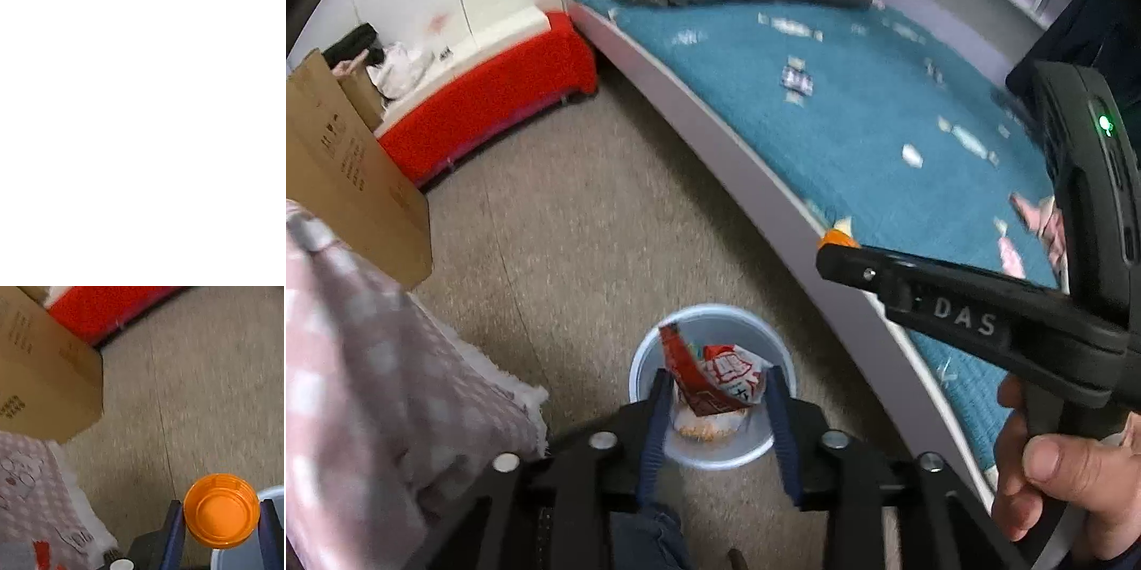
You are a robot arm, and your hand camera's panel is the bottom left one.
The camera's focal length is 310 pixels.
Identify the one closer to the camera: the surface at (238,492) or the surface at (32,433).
surface at (238,492)
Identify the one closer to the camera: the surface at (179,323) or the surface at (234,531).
surface at (234,531)
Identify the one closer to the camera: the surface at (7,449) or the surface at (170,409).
surface at (7,449)
